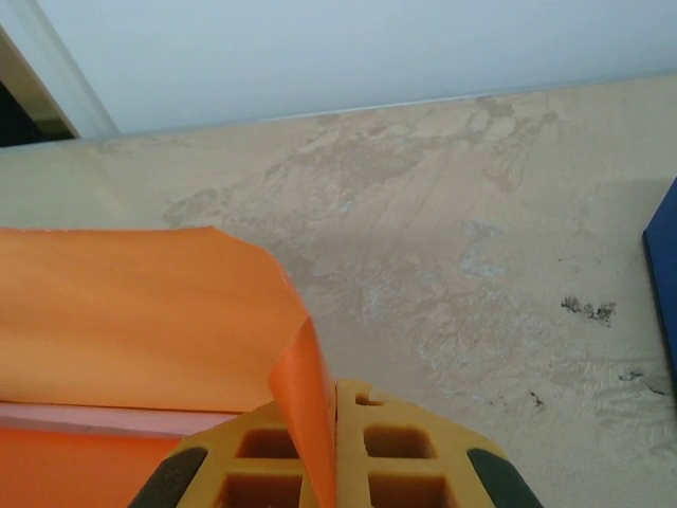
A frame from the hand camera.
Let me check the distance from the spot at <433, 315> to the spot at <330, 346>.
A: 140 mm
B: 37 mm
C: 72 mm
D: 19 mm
C
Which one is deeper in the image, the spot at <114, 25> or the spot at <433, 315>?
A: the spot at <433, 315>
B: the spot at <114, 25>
B
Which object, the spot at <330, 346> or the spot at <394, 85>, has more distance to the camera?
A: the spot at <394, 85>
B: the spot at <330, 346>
A
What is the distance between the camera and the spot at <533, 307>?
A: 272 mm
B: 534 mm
A
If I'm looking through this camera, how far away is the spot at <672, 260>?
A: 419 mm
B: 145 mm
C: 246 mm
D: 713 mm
C
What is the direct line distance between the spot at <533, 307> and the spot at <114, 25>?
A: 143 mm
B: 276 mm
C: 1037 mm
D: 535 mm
D
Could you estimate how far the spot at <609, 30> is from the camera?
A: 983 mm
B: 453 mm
B
